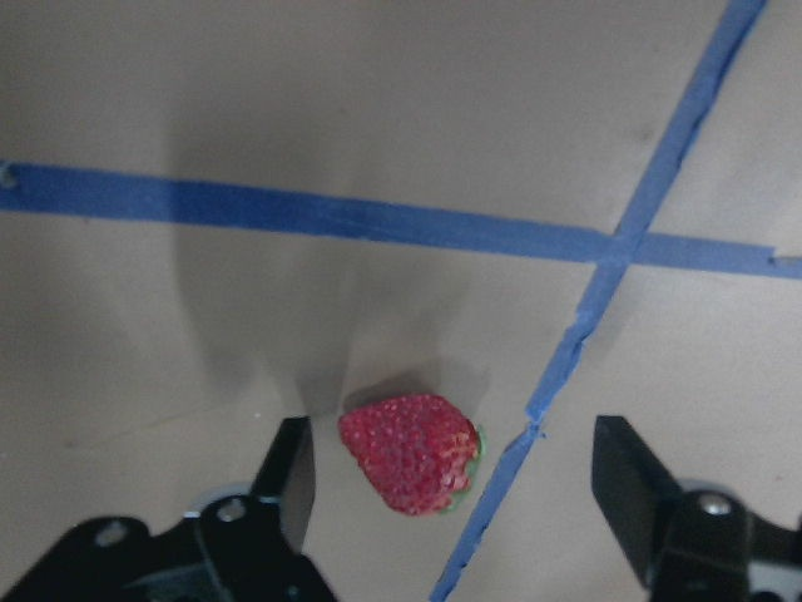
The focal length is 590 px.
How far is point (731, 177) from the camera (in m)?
0.149
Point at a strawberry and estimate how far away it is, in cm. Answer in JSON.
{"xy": [414, 444], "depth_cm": 14.8}
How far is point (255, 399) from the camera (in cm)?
15.1
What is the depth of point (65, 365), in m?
0.130
